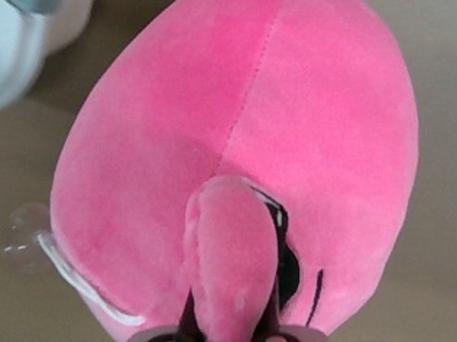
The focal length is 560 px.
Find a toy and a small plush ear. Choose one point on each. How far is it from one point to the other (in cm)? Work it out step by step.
Toy: pixel (237, 156), depth ≈ 18.1 cm
Small plush ear: pixel (232, 246), depth ≈ 13.9 cm
Gap across the image ≈ 1.8 cm
Depth gap = 18.1 − 13.9 = 4.2 cm
Distance = √(gap across the image² + depth gap²) = √(1.8² + 4.2²) = 4.6 cm
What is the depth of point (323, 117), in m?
0.195
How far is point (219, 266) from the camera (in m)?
0.135
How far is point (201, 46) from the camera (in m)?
0.204
